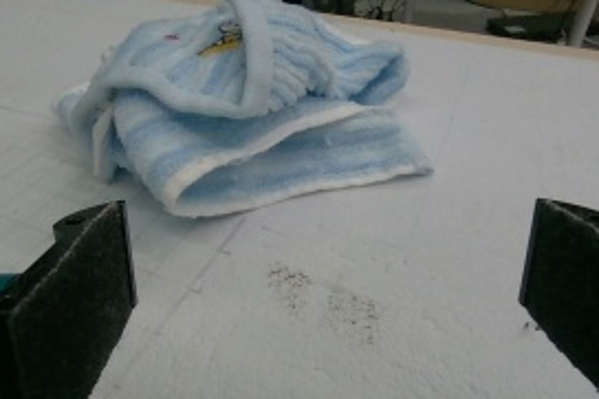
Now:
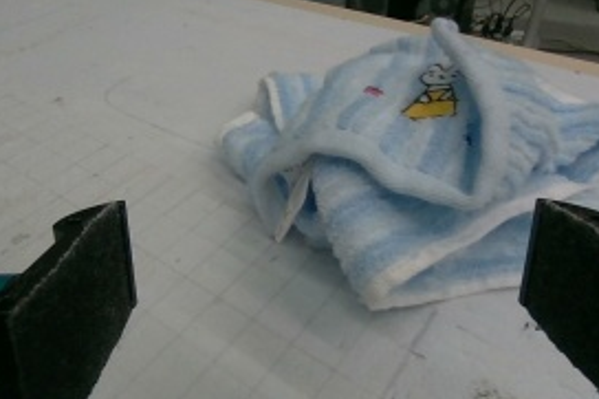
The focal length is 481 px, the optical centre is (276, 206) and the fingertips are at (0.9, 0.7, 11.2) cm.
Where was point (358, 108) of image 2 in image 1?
[152, 50]
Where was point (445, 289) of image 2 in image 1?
[252, 200]
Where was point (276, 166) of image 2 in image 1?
[85, 106]
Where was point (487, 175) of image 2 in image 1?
[251, 86]
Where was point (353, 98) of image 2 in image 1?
[148, 43]
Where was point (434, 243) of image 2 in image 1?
[223, 152]
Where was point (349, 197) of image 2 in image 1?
[142, 121]
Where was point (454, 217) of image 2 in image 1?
[245, 134]
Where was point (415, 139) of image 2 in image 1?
[200, 70]
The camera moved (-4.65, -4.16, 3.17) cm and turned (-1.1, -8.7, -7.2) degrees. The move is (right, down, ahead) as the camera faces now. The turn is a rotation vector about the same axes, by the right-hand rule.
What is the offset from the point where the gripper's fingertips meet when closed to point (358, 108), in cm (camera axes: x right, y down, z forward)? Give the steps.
Match in image 1: (152, 50)
Lens distortion: small
With the camera's turn undone = (152, 50) rotated by (1.1, 8.7, 7.2) degrees = (247, 34)
Disparity in x = 247 - 358 = -111 px
Pixels from centre = 247 - 276 = -29 px
Depth = (focal length * move right - pixels from centre * move ahead) / disparity = (481 * (-4.65) - (-29) * 3.17) / (-111) = (-2236.65 - (-91.93)) / (-111) = -2144.72 / (-111) = 19.3 cm
Right of the camera = (x - centre x) * depth / focal length = (358 - 276) * 19.3 / 481 = 3.3 cm
Down from the camera = (y - centre y) * depth / focal length = (108 - 206) * 19.3 / 481 = -3.9 cm
From the fingertips = (right, down, depth) - fingertips = (3.3, -3.9, 19.3) - (0.9, 0.7, 11.2) = (2.4, -4.6, 8.1) cm
Between the fingers? no
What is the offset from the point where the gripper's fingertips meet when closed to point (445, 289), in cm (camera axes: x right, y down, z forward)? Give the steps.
Match in image 1: (252, 200)
Lens distortion: small
With the camera's turn undone = (252, 200) rotated by (1.1, 8.7, 7.2) degrees = (327, 192)
Disparity in x = 327 - 445 = -118 px
Pixels from centre = 327 - 276 = 51 px
Depth = (focal length * move right - pixels from centre * move ahead) / disparity = (481 * (-4.65) - 51 * 3.17) / (-118) = (-2236.65 - 161.67) / (-118) = -2398.32 / (-118) = 20.3 cm
Right of the camera = (x - centre x) * depth / focal length = (445 - 276) * 20.3 / 481 = 7.1 cm
Down from the camera = (y - centre y) * depth / focal length = (289 - 206) * 20.3 / 481 = 3.5 cm
From the fingertips = (right, down, depth) - fingertips = (7.1, 3.5, 20.3) - (0.9, 0.7, 11.2) = (6.2, 2.8, 9.1) cm
Between the fingers? no
